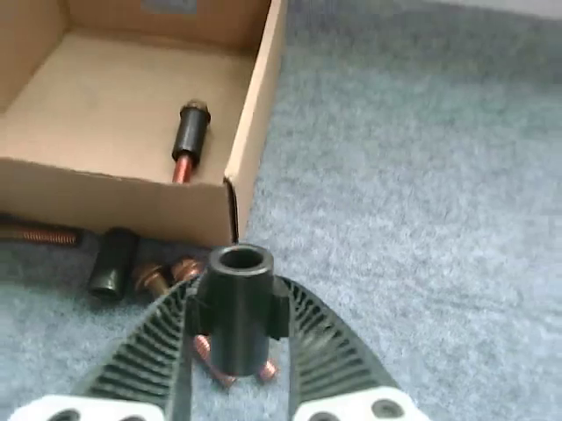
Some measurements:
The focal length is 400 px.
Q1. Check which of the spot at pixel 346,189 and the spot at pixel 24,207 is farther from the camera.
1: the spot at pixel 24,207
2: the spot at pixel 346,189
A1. 2

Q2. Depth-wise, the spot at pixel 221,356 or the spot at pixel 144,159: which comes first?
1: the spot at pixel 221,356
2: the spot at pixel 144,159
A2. 1

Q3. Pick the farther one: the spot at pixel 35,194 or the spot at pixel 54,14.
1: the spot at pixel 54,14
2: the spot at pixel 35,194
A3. 1

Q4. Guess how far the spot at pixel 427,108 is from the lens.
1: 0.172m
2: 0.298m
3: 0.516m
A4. 2

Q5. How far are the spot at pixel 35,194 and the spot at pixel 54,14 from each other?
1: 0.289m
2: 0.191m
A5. 2

